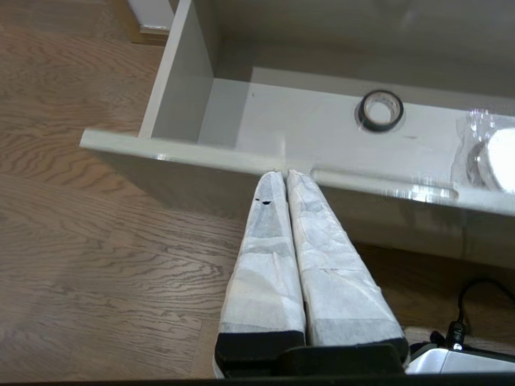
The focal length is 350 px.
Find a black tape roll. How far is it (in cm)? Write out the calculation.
Pixel: (382, 97)
Opposite edges: (361, 101), (399, 121)
Span in pixels = √((399 - 361)² + (121 - 101)²) = 43 px
Actual span ≈ 6.4 cm
Depth = focal length × actual span / span in pixels = 350 × 6.4 / 43 = 52.1 cm
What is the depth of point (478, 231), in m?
0.328
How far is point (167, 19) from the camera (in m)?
1.005
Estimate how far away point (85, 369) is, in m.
0.842
